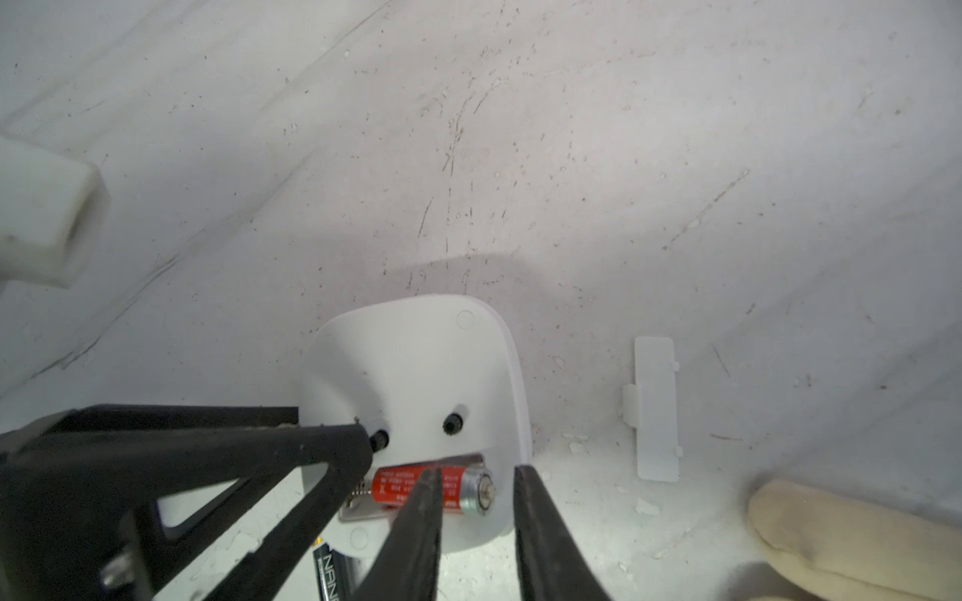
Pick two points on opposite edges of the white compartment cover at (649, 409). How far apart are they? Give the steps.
True span ≈ 2.4 cm
Edge pixels: (622, 410), (677, 408)
Span in the image = √((677 − 622)² + (410 − 408)²) = 55 px
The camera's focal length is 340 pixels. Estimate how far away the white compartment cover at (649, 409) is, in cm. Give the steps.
Depth = focal length × true span ÷ span in the image = 340 × 2.4 ÷ 55 = 14.8 cm
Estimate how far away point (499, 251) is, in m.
0.175
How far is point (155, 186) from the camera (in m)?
0.217
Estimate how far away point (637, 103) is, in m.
0.177
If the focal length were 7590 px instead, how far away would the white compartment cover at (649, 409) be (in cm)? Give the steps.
Depth = focal length × true span ÷ span in the image = 7590 × 2.4 ÷ 55 = 331.2 cm
